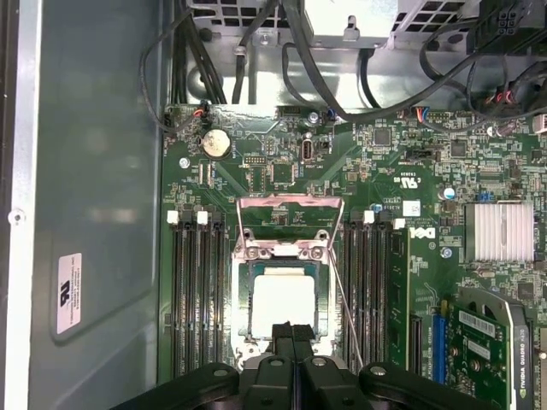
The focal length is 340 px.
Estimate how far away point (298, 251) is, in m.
0.244
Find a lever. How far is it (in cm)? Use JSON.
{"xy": [346, 307], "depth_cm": 24.7}
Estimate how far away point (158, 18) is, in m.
0.238
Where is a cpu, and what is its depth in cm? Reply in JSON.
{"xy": [282, 301], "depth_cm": 24.0}
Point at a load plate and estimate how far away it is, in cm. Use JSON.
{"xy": [282, 249], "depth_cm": 24.3}
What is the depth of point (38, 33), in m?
0.105
